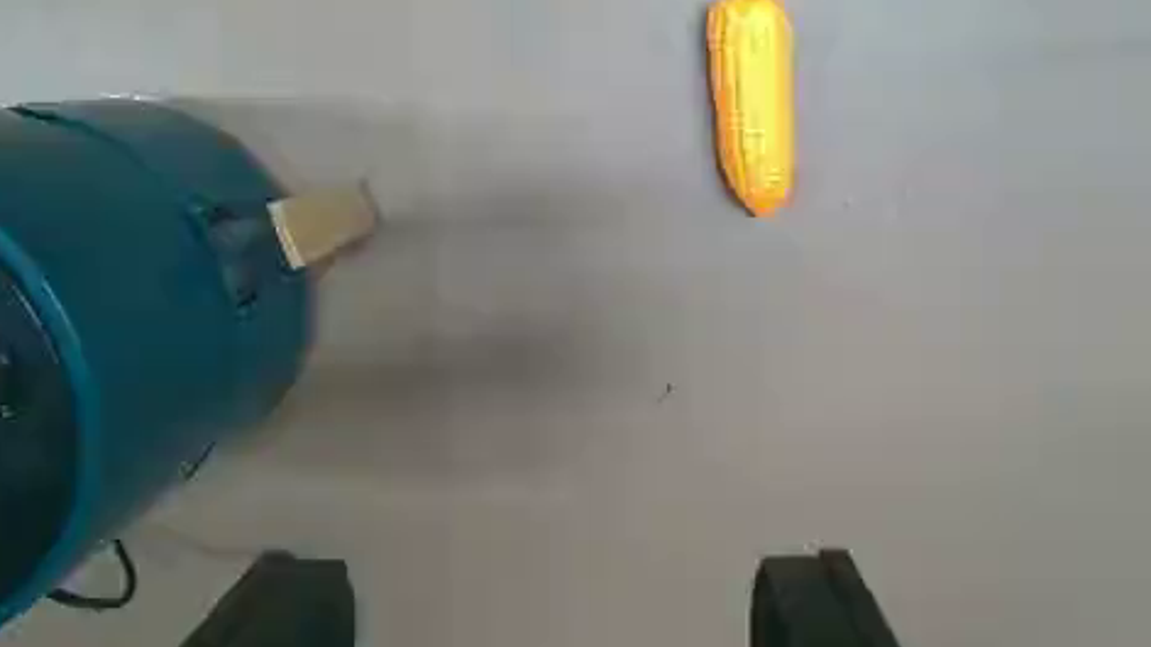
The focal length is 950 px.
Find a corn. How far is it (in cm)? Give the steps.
Pixel: (746, 23)
Endpoints: (714, 100), (790, 97)
Span in the image = sqrt((790 - 714)^2 + (100 - 97)^2) = 76 px
Real span: about 4.4 cm
Depth = focal length * real span / span in the image = 950 * 4.4 / 76 = 55.0 cm
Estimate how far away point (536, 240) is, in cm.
60.1
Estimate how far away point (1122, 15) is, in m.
0.571
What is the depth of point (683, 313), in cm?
61.0
